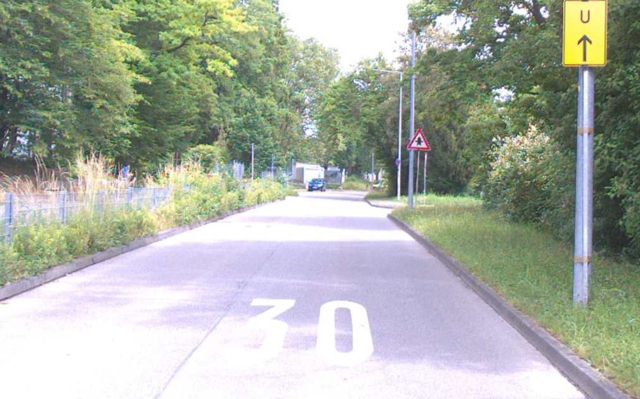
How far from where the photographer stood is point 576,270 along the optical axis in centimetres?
1235

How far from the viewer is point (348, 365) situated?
797 cm

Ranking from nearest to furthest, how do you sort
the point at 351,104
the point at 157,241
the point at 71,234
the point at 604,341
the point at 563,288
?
the point at 604,341
the point at 563,288
the point at 71,234
the point at 157,241
the point at 351,104

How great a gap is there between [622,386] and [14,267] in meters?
7.94

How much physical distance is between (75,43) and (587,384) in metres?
32.0

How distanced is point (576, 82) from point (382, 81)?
62053mm

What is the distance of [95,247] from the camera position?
53.4ft

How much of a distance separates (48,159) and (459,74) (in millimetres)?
20685

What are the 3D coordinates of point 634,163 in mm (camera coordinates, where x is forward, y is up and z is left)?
(12139, 412, -3817)

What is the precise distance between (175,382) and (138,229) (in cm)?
1284

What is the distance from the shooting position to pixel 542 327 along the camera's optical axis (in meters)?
9.23

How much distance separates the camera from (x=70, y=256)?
15.0 metres

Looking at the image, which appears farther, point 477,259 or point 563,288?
point 477,259

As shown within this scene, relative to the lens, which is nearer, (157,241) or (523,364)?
(523,364)

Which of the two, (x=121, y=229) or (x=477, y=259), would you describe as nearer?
(x=477, y=259)

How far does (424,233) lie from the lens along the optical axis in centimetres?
2382

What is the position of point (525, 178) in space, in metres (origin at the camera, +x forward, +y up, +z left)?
(22.96, 0.45, -4.69)

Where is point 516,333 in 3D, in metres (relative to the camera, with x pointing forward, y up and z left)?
(9.54, -1.21, -1.86)

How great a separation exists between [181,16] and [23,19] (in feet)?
52.3

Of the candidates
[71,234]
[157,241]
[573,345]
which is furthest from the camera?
[157,241]

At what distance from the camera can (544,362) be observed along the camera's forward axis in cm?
821

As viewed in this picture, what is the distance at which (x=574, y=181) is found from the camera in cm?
1620

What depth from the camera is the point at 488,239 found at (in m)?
17.7
